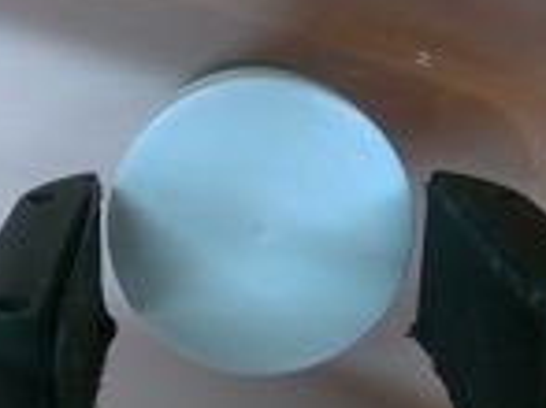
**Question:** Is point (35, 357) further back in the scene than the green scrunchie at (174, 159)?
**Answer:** The camera can't see the green scrunchie from here.

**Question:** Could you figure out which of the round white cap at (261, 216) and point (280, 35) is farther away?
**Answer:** Point (280, 35) sits farther back.

